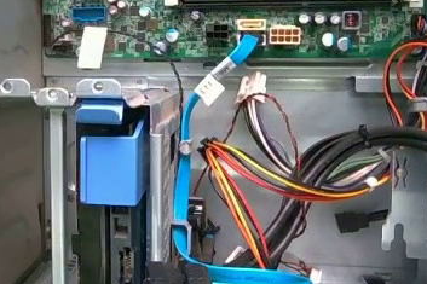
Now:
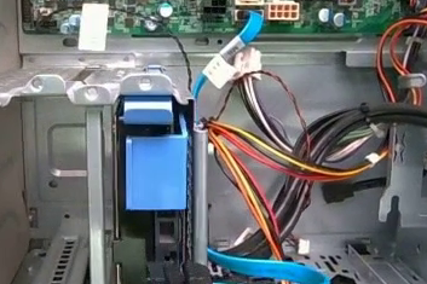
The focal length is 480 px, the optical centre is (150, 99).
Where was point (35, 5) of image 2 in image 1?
[56, 31]
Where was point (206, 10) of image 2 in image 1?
[209, 35]
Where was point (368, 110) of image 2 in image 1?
[366, 133]
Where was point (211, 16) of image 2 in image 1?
[215, 41]
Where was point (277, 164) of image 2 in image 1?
[264, 182]
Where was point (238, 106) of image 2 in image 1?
[243, 129]
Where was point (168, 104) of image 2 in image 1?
[119, 107]
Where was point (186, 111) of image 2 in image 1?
[146, 117]
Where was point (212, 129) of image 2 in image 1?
[210, 149]
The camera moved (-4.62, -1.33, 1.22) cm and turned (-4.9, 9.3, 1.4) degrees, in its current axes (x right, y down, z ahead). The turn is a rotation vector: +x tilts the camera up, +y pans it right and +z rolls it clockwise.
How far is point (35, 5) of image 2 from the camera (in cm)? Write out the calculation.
Same point in image 1: (56, 31)
Lens distortion: small
With the camera's turn undone = (56, 31) rotated by (4.9, -9.3, -1.4) degrees = (-33, -12)
Disparity in x = -33 - 35 = -68 px
Pixels from centre = -33 - 150 = -183 px
Depth = (focal length * move right - pixels from centre * move ahead) / disparity = (480 * (-4.62) - (-183) * 1.22) / (-68) = (-2217.6 - (-223.26)) / (-68) = -1994.34 / (-68) = 29.3 cm
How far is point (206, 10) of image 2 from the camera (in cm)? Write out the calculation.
Same point in image 1: (209, 35)
Lens distortion: small
With the camera's turn undone = (209, 35) rotated by (4.9, -9.3, -1.4) degrees = (129, -7)
Disparity in x = 129 - 206 = -77 px
Pixels from centre = 129 - 150 = -21 px
Depth = (focal length * move right - pixels from centre * move ahead) / disparity = (480 * (-4.62) - (-21) * 1.22) / (-77) = (-2217.6 - (-25.62)) / (-77) = -2191.98 / (-77) = 28.5 cm
